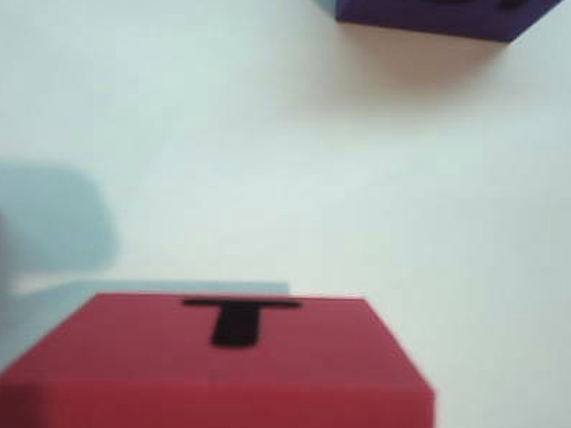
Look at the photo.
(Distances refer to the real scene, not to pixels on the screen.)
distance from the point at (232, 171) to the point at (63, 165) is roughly 3.9 centimetres
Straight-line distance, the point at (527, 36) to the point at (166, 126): 10.3 centimetres.
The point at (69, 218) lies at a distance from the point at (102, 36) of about 4.5 centimetres.
